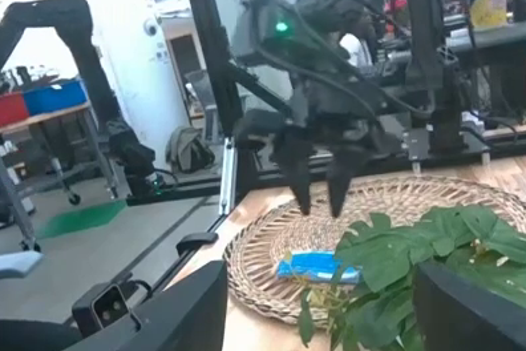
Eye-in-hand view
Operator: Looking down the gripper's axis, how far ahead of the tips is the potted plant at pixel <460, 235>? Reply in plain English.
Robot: It's 12.0 cm.
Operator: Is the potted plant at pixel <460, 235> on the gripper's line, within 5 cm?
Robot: no
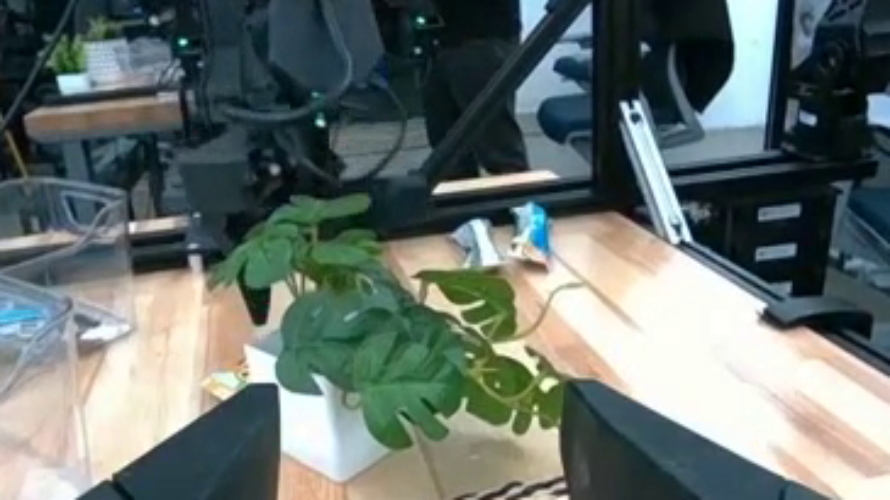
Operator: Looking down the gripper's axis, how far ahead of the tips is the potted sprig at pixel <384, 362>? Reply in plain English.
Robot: It's 20.5 cm.
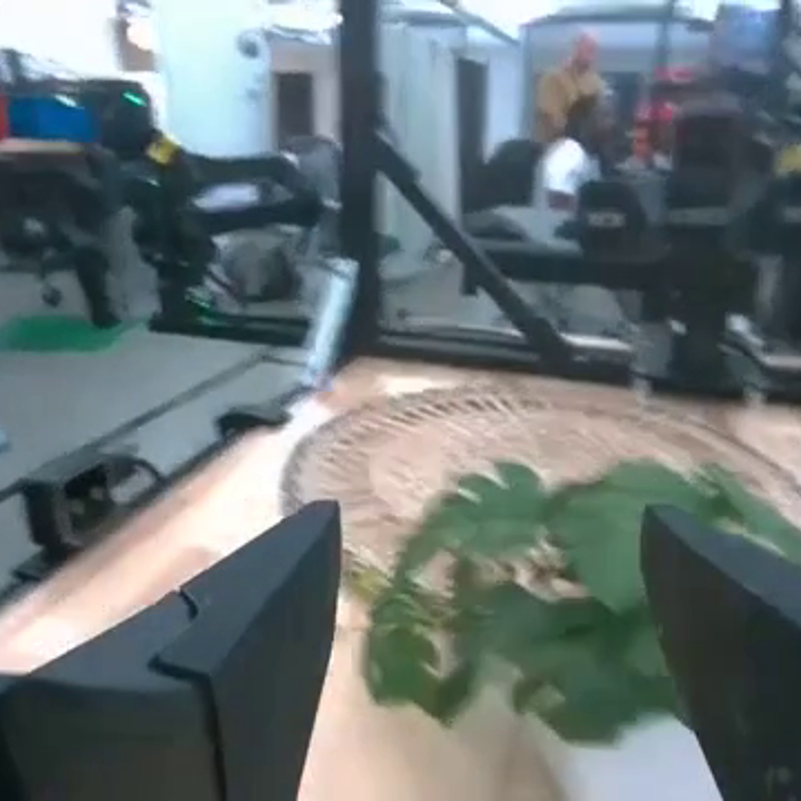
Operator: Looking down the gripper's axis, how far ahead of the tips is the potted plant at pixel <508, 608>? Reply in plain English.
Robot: It's 11.0 cm.
